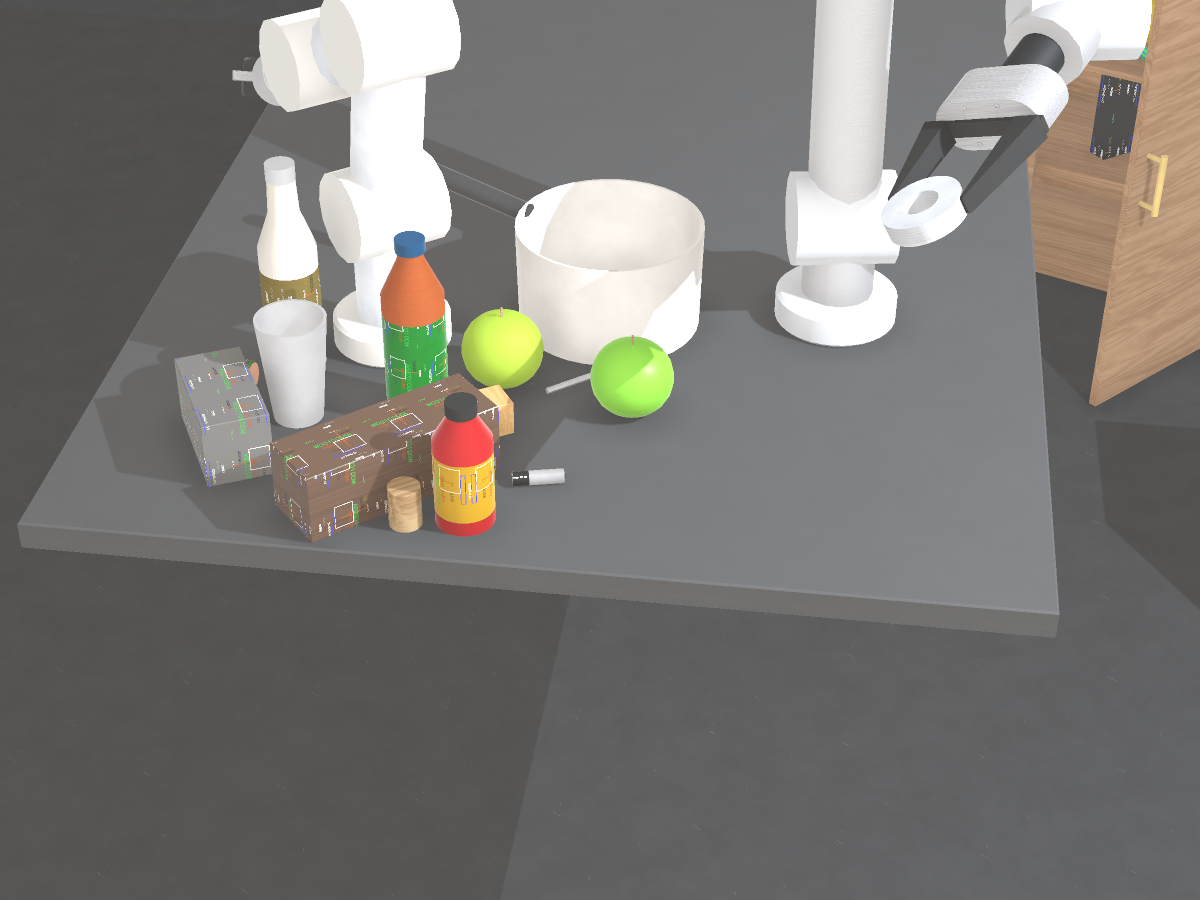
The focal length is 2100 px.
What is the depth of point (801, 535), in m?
1.957
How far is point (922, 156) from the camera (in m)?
1.812
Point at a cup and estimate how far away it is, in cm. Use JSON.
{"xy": [293, 359], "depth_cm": 204.1}
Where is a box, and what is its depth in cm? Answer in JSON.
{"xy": [365, 458], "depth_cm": 193.2}
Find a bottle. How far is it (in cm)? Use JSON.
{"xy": [463, 469], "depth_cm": 191.0}
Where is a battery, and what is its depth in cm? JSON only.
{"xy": [538, 477], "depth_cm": 201.1}
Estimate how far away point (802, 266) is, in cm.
224.5
